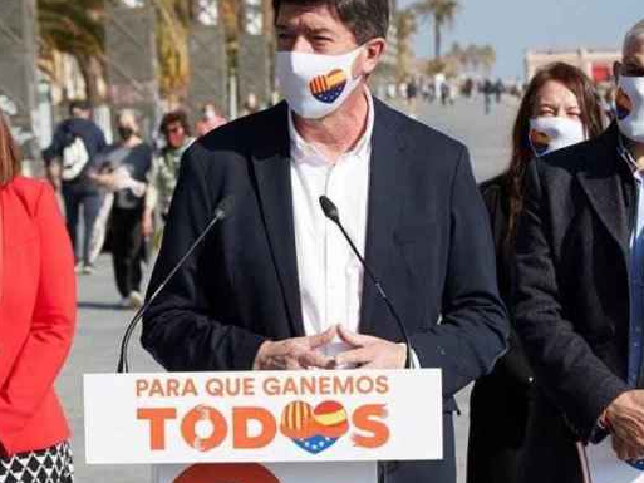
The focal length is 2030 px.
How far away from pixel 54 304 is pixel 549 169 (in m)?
1.25

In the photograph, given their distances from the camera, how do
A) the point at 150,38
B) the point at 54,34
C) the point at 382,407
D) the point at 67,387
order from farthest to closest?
1. the point at 54,34
2. the point at 150,38
3. the point at 67,387
4. the point at 382,407

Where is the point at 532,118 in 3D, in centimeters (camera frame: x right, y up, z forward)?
(57, 33, 558)

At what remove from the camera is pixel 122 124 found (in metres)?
18.5

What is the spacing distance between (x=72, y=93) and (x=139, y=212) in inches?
1956

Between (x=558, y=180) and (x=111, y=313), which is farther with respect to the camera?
(x=111, y=313)

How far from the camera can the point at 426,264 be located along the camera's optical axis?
4.01 metres

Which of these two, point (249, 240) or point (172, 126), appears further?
point (172, 126)

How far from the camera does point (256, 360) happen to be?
3.75m

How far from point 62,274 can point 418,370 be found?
5.19ft

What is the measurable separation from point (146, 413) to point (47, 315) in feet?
4.53

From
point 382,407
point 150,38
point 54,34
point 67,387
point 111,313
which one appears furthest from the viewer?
point 54,34

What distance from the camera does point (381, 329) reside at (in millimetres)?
3924

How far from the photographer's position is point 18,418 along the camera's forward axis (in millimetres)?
4706

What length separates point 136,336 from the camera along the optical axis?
15116mm

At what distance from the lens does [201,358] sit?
12.7ft

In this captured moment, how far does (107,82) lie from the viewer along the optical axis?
3627 cm

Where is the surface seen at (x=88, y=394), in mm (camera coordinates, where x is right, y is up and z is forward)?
(-408, -268, 3536)

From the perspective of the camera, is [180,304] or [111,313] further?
[111,313]

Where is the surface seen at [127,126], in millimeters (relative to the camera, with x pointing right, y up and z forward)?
(-1759, 1045, 18352)

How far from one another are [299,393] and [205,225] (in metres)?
0.63

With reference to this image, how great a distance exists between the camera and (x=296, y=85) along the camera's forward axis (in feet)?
12.8

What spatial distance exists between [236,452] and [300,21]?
0.89 m
